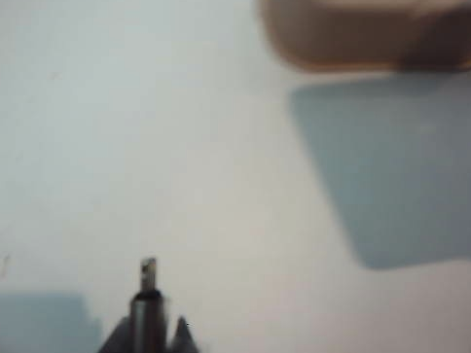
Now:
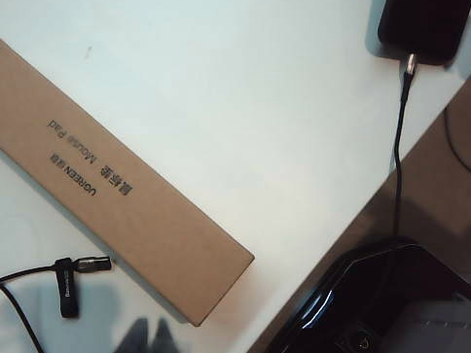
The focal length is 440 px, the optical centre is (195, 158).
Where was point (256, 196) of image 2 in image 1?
out of view
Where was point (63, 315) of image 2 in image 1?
out of view
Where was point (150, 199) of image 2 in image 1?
out of view
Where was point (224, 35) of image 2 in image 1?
[199, 198]
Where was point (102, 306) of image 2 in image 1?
out of view
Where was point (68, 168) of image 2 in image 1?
out of view
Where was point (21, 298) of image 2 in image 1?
out of view
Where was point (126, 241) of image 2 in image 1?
out of view
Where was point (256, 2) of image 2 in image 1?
[233, 142]
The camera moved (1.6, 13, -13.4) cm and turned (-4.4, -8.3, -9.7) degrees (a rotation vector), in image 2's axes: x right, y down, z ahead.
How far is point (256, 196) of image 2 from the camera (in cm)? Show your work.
Same point in image 1: out of view, so can't triangulate
Estimated depth ≈ 40.3 cm
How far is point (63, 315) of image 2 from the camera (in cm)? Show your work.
Same point in image 1: out of view, so can't triangulate
Estimated depth ≈ 37.6 cm
